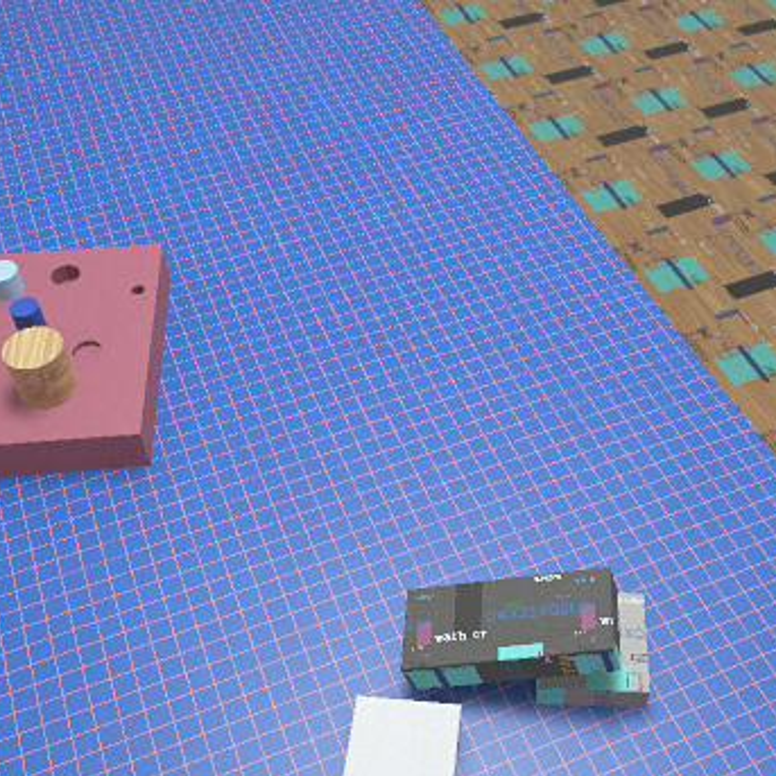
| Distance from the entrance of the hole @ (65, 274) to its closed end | 1.3 cm |
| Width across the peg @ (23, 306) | 1.7 cm |
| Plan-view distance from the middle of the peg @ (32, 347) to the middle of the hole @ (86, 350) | 3.5 cm |
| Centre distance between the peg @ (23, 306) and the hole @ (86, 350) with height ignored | 3.1 cm |
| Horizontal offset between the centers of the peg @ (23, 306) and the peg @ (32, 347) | 3.9 cm |
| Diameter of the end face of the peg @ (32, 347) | 3.4 cm |
